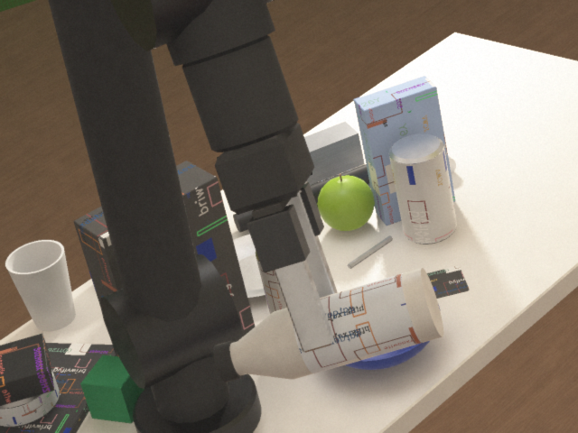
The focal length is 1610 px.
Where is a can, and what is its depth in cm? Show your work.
Location: (423, 188)
Edge pixels: (413, 134), (432, 243)
Size in pixels = sqrt((432 - 413)^2 + (243 - 134)^2) = 111 px
True size: about 13.3 cm
Distance from the camera = focal length * true size / size in pixels = 1610 * 13.3 / 111 = 192.9 cm
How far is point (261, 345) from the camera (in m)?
1.215
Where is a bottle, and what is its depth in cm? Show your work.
Location: (351, 327)
Edge pixels: (216, 365), (436, 301)
Size in pixels = sqrt((436 - 216)^2 + (365 - 301)^2) = 229 px
True size: about 17.5 cm
Distance from the camera = focal length * true size / size in pixels = 1610 * 17.5 / 229 = 123.0 cm
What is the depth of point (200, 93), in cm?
117.2
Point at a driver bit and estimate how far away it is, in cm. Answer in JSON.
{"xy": [369, 252], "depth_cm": 195.5}
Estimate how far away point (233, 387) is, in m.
1.731
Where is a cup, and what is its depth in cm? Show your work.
Location: (43, 283)
Edge pixels: (28, 244), (68, 324)
Size in pixels = sqrt((68 - 28)^2 + (324 - 244)^2) = 89 px
True size: about 10.9 cm
Distance from the camera = focal length * true size / size in pixels = 1610 * 10.9 / 89 = 197.2 cm
